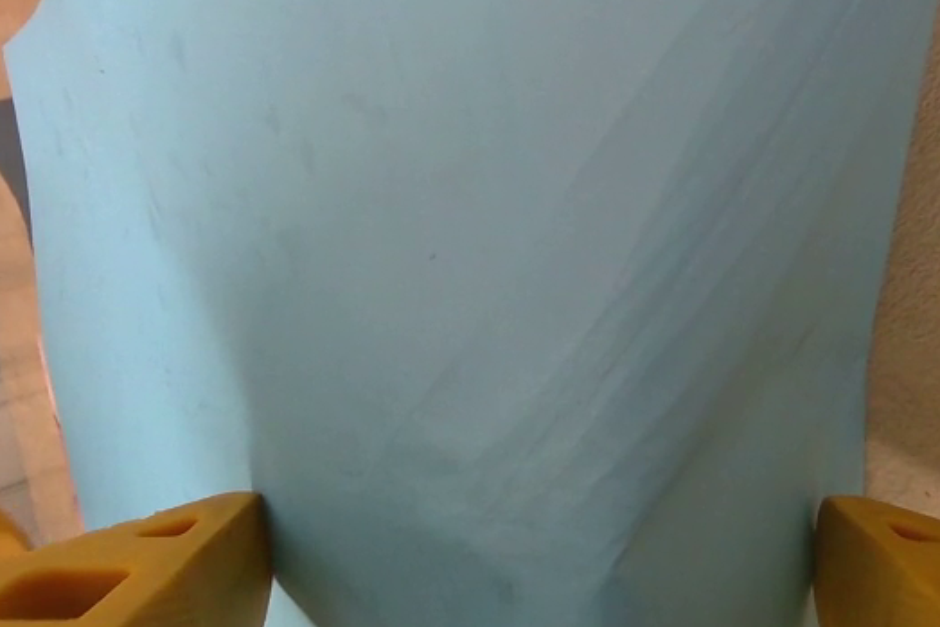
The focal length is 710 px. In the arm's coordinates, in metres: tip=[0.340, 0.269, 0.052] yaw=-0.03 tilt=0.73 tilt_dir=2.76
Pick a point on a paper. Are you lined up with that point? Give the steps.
Paper: pixel (466, 171)
Going straight down, the gripper lands at: (545, 529)
Error right in the picture ≈ -0.011 m
Error up in the picture ≈ 0.047 m
Picture right, in the arm's axes = (cos(yaw), sin(yaw)) = (cos(-0.03), sin(-0.03)) = (1.000, -0.030)
Picture up, in the arm's axes = (-sin(yaw), cos(yaw)) = (0.030, 1.000)
Move = error right · picture right + error up · picture up = -0.011 · (1.000, -0.030) + 0.047 · (0.030, 1.000) = (-0.010, 0.047) m
Goal = tip + move = (0.340, 0.269) + (-0.010, 0.047) = (0.330, 0.316) m
Distance to move = √((-0.010)² + 0.047²) = 0.048 m
Lined up (within 0.02 m)? 0.048 ≥ 0.02, so no
